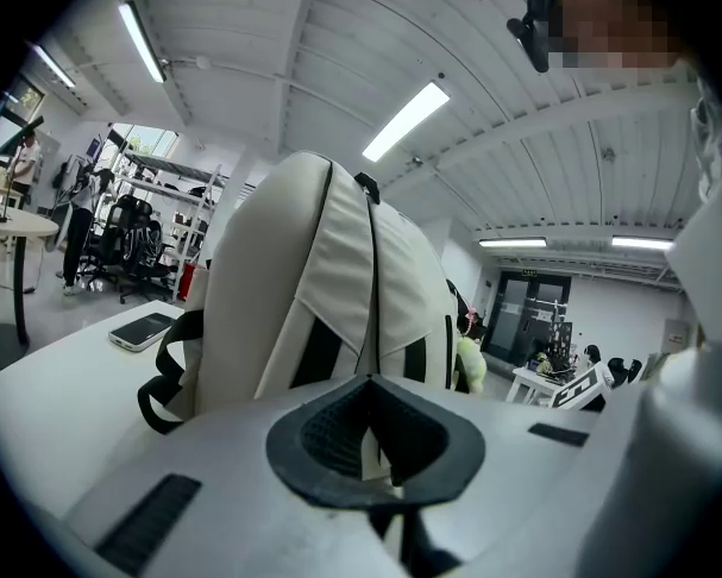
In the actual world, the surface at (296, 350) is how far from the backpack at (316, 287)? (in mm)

The straight-line distance between the surface at (296, 350) and the backpack at (316, 287) is 48 mm.

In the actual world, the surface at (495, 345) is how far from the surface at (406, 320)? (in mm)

The straight-line distance between the surface at (495, 345) and the surface at (406, 320) is 4997 mm.

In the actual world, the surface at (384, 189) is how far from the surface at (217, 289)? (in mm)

The straight-line distance between the surface at (384, 189) and the surface at (217, 289) is 3301 mm.

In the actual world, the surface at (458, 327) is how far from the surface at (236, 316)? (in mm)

The straight-line distance between the surface at (458, 327) and the surface at (236, 316) is 328 mm.

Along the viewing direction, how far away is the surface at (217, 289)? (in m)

The camera sees the surface at (217, 289) at a depth of 0.124 m.

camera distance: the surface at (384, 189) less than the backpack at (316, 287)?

No.

